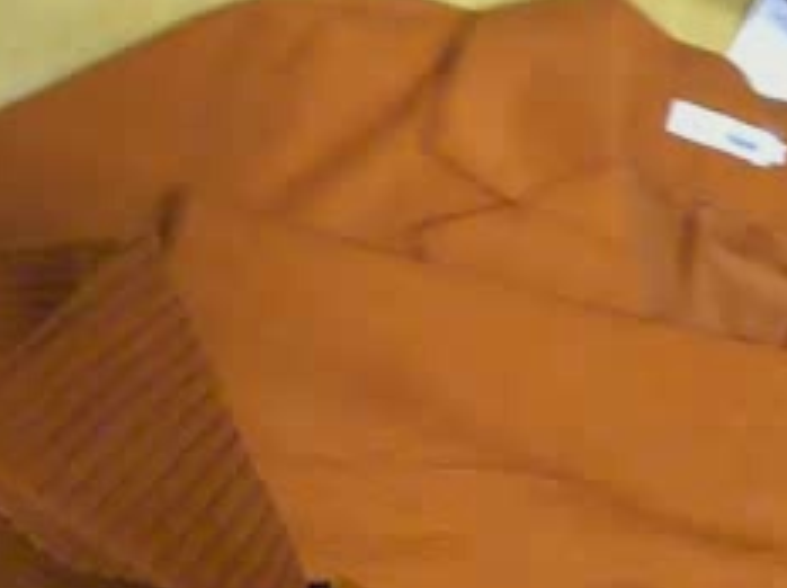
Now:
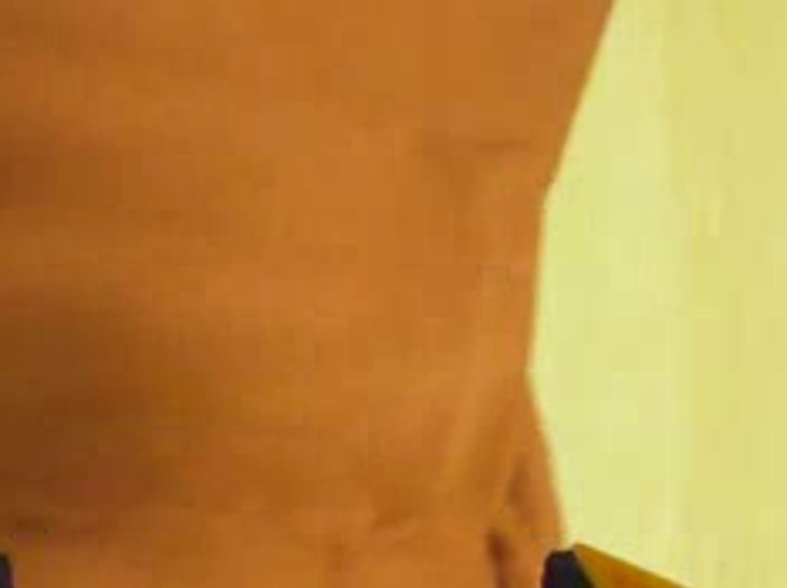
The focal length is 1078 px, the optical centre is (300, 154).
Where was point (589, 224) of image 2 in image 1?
out of view
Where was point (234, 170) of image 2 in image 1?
out of view
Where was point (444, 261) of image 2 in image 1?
out of view
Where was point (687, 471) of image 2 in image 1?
out of view
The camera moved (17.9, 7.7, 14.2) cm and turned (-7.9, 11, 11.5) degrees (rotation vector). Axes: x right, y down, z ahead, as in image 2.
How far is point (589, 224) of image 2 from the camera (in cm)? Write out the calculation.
Match in image 1: out of view, so can't triangulate
Estimated depth: about 35.8 cm
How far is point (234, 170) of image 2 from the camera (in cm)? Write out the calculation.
Match in image 1: out of view, so can't triangulate
Estimated depth: about 30.2 cm
